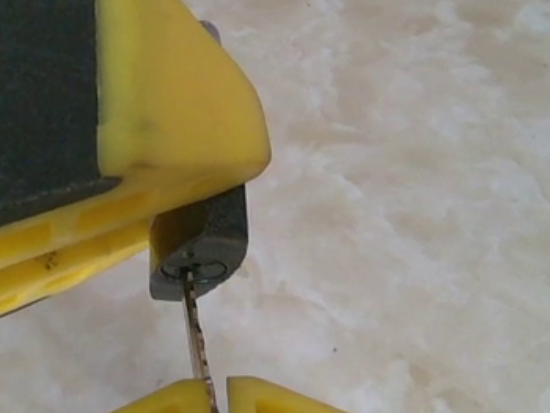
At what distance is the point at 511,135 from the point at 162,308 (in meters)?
0.206

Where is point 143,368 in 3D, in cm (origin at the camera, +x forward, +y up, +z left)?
(28.3, -7.4, 6.1)

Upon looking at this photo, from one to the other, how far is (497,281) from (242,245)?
0.743 feet

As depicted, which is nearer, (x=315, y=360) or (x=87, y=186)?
(x=87, y=186)

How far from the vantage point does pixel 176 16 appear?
8.1 centimetres

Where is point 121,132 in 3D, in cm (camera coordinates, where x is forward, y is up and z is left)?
(6.5, 0.8, 1.7)

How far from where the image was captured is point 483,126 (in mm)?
350

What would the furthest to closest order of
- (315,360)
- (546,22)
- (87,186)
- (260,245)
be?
(546,22) → (260,245) → (315,360) → (87,186)

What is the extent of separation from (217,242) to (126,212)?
0.051 ft

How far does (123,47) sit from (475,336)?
244 mm

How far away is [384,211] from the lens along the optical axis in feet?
1.059

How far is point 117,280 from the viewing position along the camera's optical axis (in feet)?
1.028

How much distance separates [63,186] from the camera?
6.1cm

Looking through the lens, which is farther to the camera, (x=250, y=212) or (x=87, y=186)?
(x=250, y=212)

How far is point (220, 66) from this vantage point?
0.089 metres

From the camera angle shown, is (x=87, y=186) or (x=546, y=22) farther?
(x=546, y=22)

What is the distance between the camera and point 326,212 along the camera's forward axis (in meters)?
0.326

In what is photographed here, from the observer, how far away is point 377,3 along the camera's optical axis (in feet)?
1.406

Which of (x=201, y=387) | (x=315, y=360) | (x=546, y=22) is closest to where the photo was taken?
(x=201, y=387)

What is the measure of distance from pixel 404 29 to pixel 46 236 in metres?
0.371

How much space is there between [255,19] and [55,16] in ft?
1.264

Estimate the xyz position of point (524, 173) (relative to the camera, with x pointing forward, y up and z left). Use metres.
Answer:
(0.328, 0.017, -0.126)

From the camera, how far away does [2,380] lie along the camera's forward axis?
0.285m
